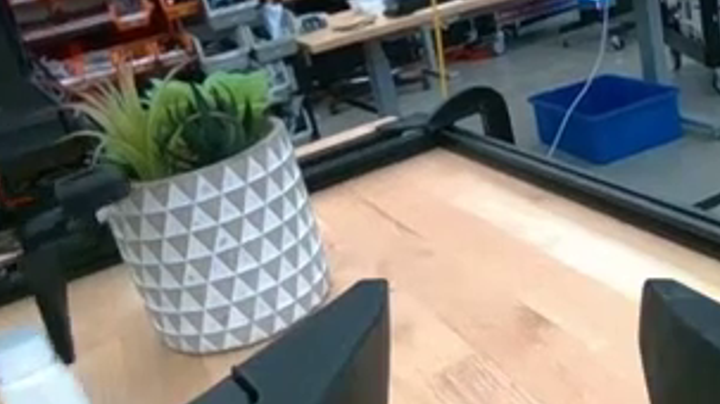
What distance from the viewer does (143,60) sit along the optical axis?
2.14 m

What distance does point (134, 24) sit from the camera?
6.959ft

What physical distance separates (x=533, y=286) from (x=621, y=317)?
70 mm

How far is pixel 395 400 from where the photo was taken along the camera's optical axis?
41.4 cm

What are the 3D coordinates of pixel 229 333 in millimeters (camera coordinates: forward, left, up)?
(513, 83, -85)

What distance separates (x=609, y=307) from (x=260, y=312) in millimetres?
222

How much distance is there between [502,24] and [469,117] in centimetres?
368.6

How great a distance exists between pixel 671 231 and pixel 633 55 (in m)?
3.19

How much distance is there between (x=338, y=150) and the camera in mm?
804

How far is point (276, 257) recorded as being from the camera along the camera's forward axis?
1.661 feet

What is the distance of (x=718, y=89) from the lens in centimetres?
314.2

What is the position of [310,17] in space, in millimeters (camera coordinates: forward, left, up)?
(2526, 157, 604)

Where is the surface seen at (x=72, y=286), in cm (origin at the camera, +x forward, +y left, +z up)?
(70.9, 25.1, -7.4)

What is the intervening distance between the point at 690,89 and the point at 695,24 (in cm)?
29.5

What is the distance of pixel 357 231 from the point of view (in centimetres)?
64.8

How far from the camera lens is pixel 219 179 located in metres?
0.48

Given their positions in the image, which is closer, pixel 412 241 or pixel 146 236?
pixel 146 236

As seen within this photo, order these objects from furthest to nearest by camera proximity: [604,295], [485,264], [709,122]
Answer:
[709,122] → [485,264] → [604,295]

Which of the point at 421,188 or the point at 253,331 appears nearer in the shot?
the point at 253,331

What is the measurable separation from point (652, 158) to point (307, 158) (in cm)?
215.7

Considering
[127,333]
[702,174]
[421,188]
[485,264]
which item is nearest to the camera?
[485,264]

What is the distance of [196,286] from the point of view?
49.8 cm

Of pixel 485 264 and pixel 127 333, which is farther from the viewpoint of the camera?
pixel 127 333
